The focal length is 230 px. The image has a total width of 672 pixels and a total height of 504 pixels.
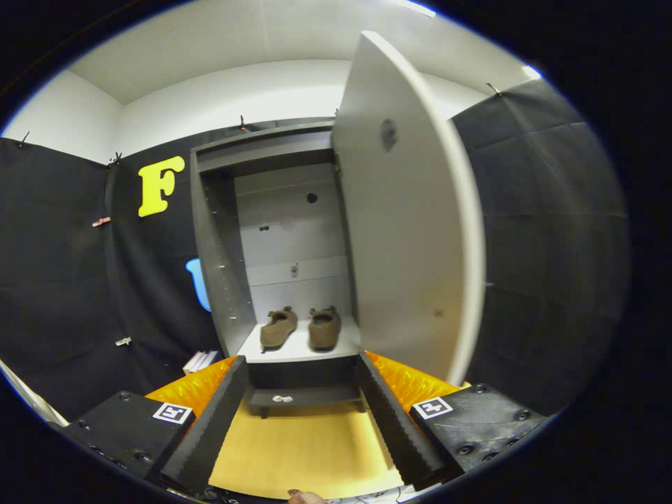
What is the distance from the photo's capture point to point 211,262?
48.4 centimetres

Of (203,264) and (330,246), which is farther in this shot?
(330,246)

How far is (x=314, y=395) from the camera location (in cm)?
54.6

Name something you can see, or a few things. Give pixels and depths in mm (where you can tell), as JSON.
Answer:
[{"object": "yellow-tan floor", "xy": [302, 448]}, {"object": "tall grey shoe cabinet", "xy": [219, 281], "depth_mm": 517}]

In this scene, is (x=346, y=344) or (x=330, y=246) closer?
(x=346, y=344)

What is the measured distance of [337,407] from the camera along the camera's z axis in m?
0.60

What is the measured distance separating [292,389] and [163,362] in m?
0.69

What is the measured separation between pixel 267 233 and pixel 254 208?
11.1 centimetres

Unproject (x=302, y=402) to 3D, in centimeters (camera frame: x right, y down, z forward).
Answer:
(-7.6, 48.9, 51.2)

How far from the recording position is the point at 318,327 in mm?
568

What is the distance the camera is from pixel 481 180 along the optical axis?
0.80m

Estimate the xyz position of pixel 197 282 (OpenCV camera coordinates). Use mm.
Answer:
(-567, 142, 817)

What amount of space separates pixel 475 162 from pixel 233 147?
931mm

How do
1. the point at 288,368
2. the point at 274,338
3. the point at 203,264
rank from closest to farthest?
1. the point at 203,264
2. the point at 274,338
3. the point at 288,368

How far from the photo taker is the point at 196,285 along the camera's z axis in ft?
2.67

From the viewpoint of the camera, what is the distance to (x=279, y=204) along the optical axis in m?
0.76

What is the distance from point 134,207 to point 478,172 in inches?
60.46

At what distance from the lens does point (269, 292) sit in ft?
2.56
